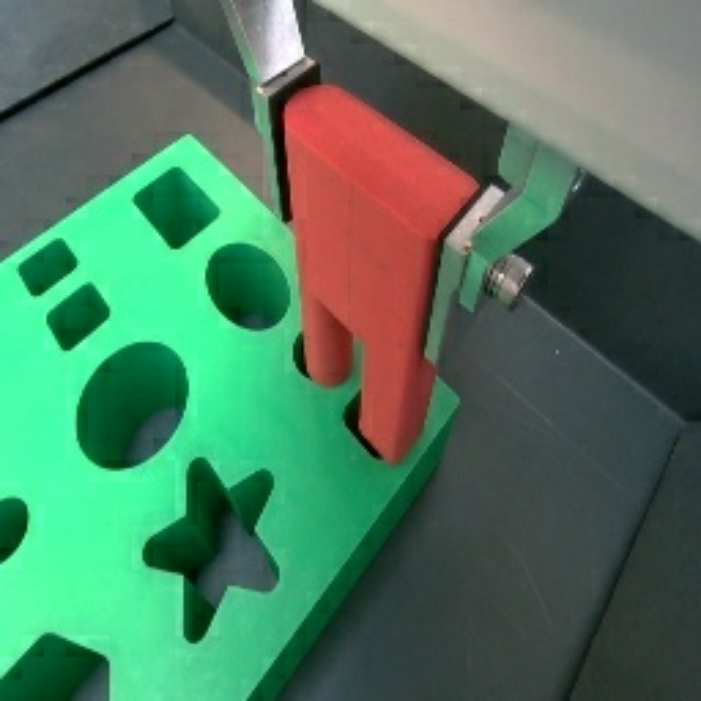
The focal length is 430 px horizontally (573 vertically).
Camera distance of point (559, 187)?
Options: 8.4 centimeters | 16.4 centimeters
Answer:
8.4 centimeters
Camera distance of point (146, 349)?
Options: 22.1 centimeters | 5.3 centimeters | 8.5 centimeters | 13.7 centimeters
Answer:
22.1 centimeters
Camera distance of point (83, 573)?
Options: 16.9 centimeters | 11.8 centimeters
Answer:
16.9 centimeters
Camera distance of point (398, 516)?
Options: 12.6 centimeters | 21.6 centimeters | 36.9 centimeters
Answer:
21.6 centimeters
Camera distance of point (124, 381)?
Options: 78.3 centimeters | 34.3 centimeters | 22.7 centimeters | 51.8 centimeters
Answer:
22.7 centimeters
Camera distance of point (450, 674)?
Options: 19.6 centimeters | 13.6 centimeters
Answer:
19.6 centimeters
